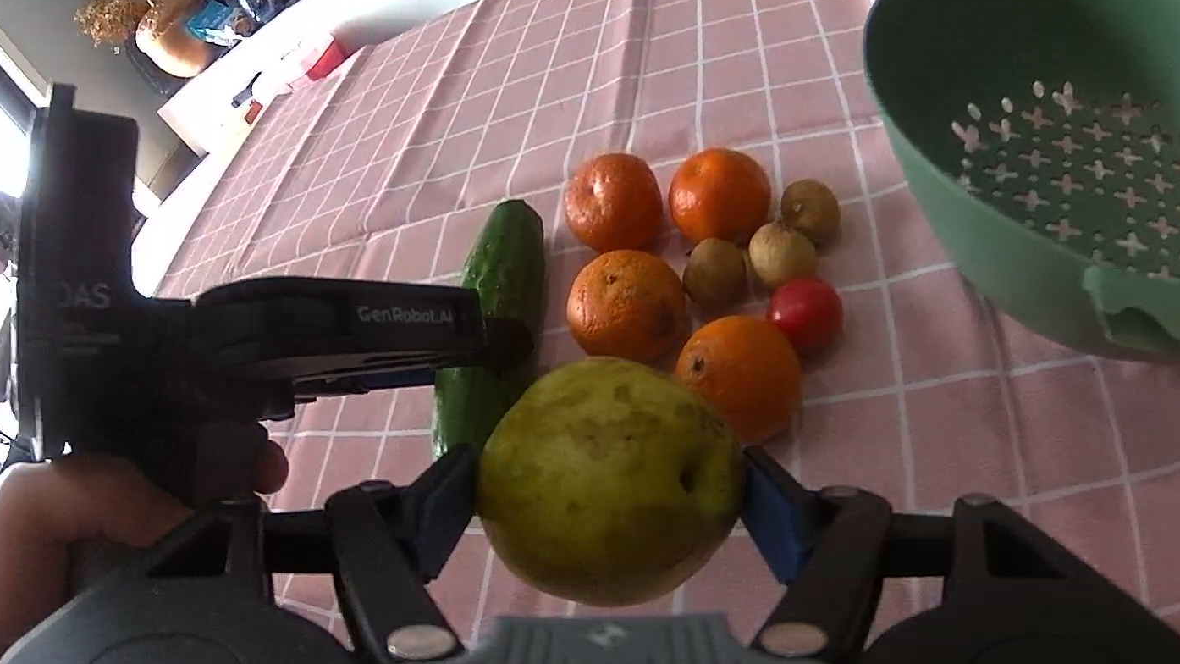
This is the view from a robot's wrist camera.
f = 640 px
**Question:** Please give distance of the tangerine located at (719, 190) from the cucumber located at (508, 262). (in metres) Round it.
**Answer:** 0.10 m

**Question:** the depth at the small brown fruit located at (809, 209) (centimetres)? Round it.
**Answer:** 24 cm

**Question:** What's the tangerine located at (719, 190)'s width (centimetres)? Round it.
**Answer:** 4 cm

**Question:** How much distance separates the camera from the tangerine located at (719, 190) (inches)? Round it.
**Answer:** 10 in

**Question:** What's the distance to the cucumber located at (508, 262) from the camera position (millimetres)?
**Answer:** 274 mm

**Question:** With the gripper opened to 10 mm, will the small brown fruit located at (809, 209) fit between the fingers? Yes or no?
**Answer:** no

